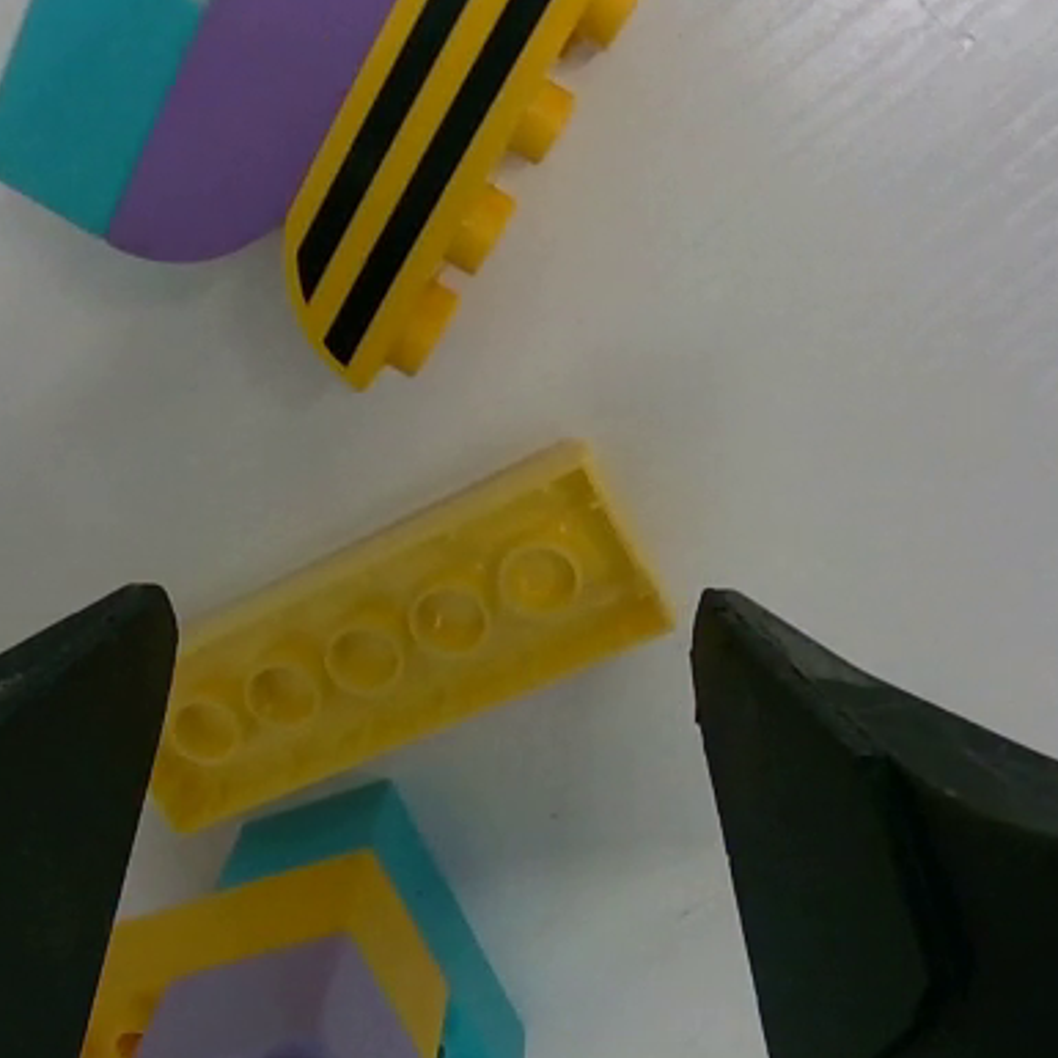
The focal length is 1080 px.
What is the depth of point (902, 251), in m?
0.15
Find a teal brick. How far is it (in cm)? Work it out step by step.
Position in the image: (111, 20)
Endpoints: (16, 44), (158, 108)
Size in pixels = sqrt((158 - 16)^2 + (108 - 44)^2) = 156 px
Physical size: about 1.9 cm
Distance = focal length * physical size / size in pixels = 1080 * 1.9 / 156 = 13.2 cm
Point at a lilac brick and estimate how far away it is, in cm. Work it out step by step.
Position in the image: (270, 1045)
Endpoints: (144, 1037), (408, 1037)
Size in pixels = 408 - 144 = 264 px
Physical size: about 3.8 cm
Distance = focal length * physical size / size in pixels = 1080 * 3.8 / 264 = 15.5 cm
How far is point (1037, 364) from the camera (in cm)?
15.7
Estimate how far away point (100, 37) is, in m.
0.12
